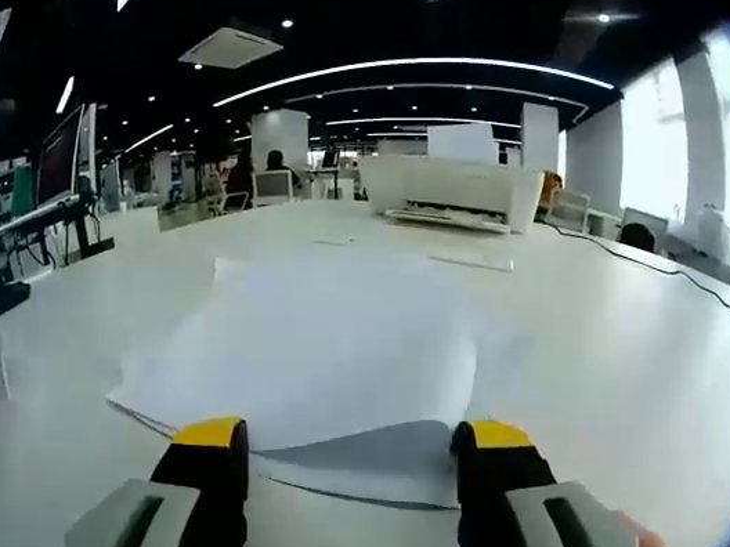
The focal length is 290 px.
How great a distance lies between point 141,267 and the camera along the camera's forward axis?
1.102ft

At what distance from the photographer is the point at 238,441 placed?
82 millimetres

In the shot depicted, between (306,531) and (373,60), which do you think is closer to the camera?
(306,531)

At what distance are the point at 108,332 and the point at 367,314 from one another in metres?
0.225

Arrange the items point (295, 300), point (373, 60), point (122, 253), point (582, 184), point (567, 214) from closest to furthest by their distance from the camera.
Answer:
point (295, 300) → point (122, 253) → point (567, 214) → point (373, 60) → point (582, 184)

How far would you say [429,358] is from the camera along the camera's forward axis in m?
0.169

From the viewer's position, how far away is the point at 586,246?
546 millimetres

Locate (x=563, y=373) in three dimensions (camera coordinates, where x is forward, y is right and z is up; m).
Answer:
(0.147, 0.128, -0.061)

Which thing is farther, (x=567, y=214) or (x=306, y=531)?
(x=567, y=214)

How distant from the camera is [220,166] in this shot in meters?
4.269

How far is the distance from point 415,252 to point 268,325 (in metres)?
0.249

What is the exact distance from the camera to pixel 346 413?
12.6 centimetres

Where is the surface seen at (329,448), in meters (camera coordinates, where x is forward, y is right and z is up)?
(0.106, -0.014, -0.073)

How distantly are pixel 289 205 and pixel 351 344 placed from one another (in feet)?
2.862

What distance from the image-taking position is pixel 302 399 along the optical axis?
0.133 metres

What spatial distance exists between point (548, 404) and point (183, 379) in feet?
0.680

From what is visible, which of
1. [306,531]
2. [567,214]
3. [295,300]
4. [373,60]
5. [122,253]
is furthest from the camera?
[373,60]

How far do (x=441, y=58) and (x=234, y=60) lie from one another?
266.8 centimetres

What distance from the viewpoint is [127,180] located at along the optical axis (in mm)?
4154

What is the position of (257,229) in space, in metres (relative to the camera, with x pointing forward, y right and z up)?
(0.548, -0.211, 0.089)

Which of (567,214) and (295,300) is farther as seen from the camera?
(567,214)

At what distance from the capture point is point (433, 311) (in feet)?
0.753

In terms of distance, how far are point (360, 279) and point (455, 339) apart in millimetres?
128
